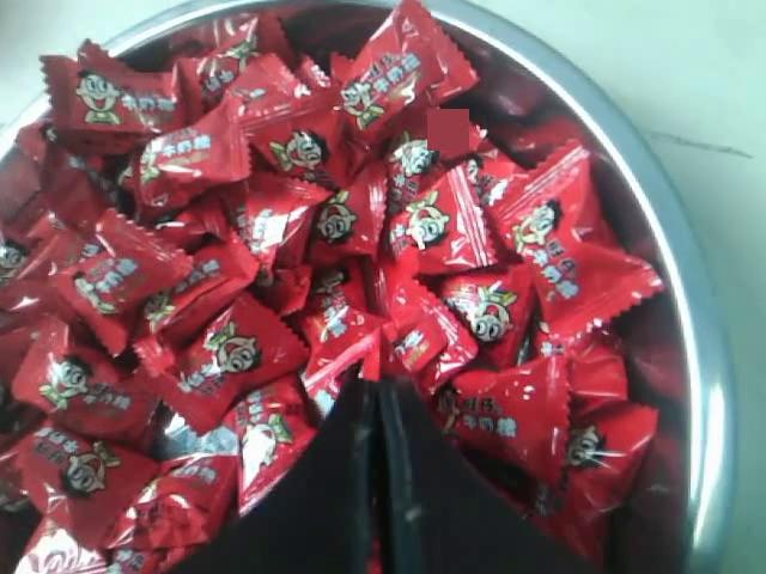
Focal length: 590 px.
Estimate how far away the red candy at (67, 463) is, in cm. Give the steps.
Physical span ≈ 3.3 cm
Edge pixels: (32, 435), (124, 508)
Span in pixels = sqrt((124 - 32)^2 + (508 - 435)^2) = 117 px
Depth = focal length * physical span / span in pixels = 590 * 3.3 / 117 = 16.6 cm
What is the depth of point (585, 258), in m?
0.137
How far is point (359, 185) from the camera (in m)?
0.176
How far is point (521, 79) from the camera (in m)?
0.155
